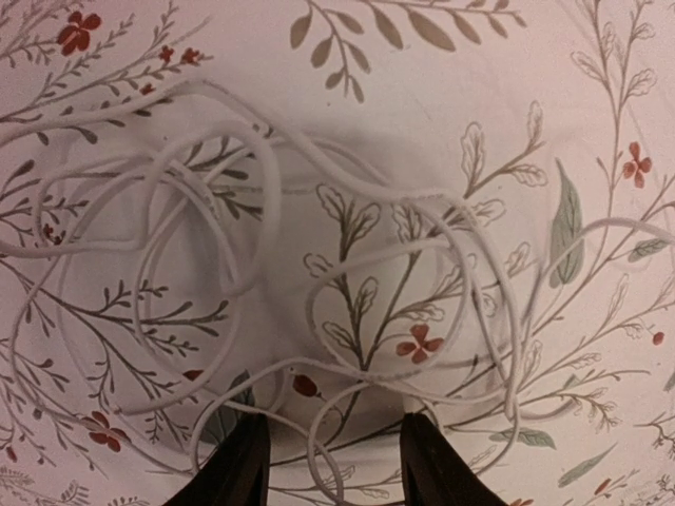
At what distance from the camera does point (68, 300) appear?
8.6 centimetres
Which has more distance from the camera: point (454, 444) or point (201, 133)?
point (454, 444)
How much distance lies between point (243, 169) and point (201, 133), point to point?
1.3 centimetres
